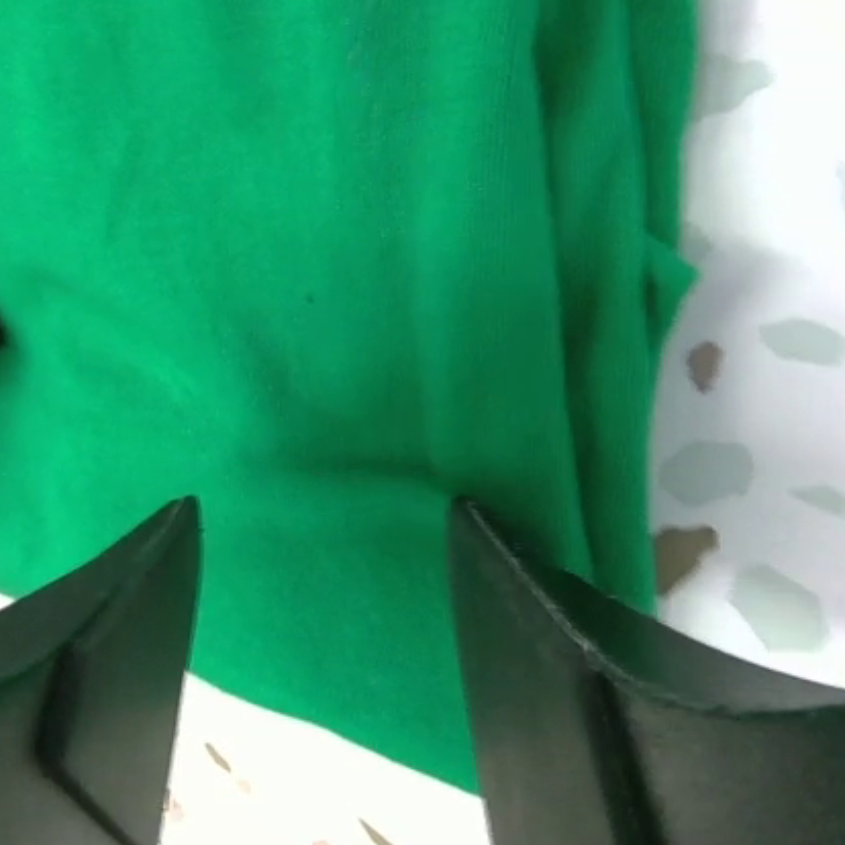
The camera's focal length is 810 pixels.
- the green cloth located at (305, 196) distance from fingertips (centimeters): 5.8
